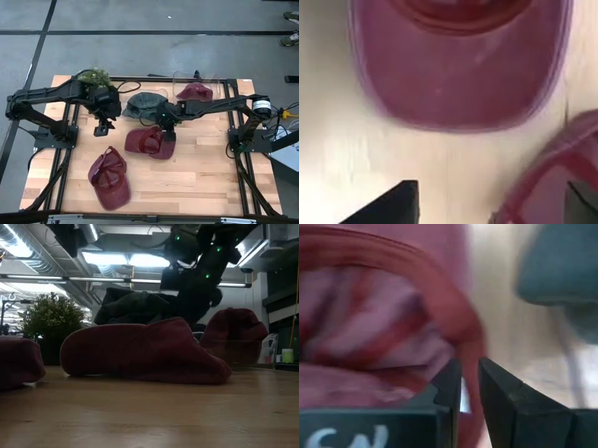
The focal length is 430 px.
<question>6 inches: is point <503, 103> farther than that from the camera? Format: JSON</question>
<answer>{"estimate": true}</answer>
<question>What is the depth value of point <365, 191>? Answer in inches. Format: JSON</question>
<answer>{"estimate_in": 12.8}</answer>
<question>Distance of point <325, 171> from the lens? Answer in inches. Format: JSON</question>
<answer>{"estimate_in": 12.7}</answer>
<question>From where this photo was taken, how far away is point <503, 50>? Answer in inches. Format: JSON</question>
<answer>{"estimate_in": 12.7}</answer>
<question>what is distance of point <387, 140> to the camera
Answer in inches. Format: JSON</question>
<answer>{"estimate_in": 13.0}</answer>
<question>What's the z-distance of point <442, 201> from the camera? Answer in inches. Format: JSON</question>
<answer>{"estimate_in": 13.1}</answer>
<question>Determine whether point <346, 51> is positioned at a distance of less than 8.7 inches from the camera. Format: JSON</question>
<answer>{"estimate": false}</answer>
